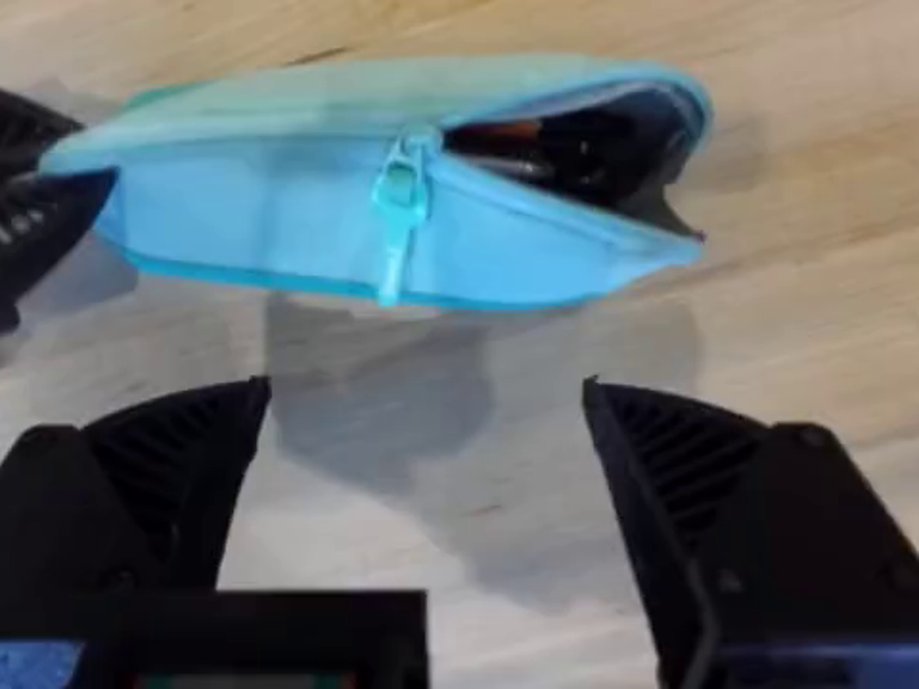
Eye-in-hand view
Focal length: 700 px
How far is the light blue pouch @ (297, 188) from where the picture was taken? approx. 22.9 cm
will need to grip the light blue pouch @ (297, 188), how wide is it approx. 8.3 cm
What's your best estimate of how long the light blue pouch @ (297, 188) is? approx. 20.5 cm
